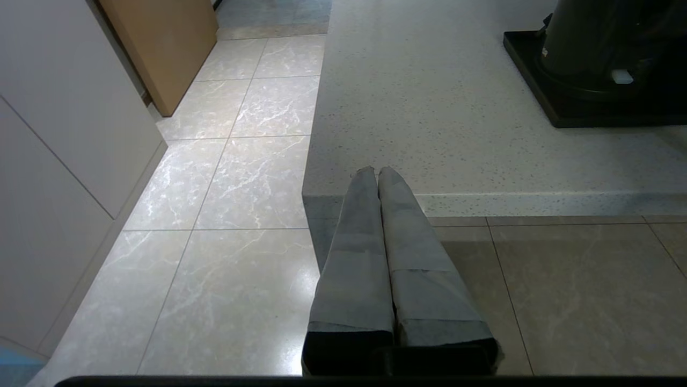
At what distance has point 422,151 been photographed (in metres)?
0.428

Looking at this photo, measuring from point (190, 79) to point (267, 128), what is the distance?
0.798 metres

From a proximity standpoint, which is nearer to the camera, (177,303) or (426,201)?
(426,201)

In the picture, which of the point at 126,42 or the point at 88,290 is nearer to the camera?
the point at 88,290

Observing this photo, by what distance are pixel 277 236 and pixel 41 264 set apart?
74.9cm

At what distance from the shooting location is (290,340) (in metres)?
1.098

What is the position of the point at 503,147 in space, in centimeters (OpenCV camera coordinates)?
(19.4, -6.0, 42.4)

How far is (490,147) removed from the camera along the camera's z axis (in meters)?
0.425

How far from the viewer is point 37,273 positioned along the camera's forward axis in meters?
1.060

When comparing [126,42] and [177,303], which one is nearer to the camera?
[177,303]

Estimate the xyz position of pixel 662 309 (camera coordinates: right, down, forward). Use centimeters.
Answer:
(101.8, 36.2, 110.3)

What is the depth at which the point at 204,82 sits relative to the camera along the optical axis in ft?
7.456

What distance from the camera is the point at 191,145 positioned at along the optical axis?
5.944 ft

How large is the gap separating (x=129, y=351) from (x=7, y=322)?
325 millimetres

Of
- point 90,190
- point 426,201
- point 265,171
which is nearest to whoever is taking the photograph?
point 426,201

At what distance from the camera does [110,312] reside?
118.8 centimetres

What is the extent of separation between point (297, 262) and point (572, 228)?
1061 mm

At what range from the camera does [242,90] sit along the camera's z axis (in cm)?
218.3

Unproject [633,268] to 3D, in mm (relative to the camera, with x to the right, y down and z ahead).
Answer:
(1007, 251, 1200)

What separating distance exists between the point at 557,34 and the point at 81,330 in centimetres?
150.8

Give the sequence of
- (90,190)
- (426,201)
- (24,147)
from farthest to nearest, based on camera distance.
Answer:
(90,190) > (24,147) > (426,201)

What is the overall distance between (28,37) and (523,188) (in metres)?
1.415

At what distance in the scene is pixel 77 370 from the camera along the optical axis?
1.065 metres
